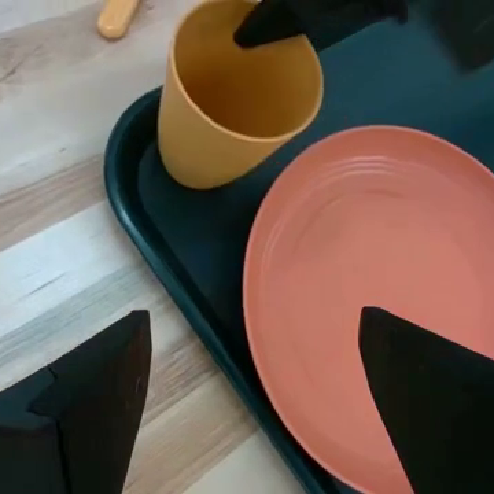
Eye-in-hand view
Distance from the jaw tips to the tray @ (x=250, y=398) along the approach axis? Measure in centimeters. 12.3 cm
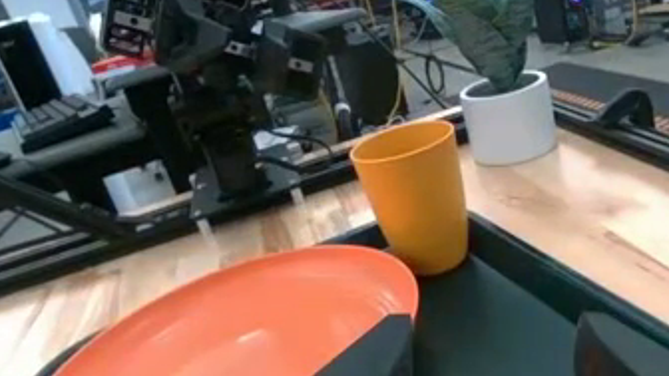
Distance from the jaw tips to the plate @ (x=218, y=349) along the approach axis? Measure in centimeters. 31.3 cm
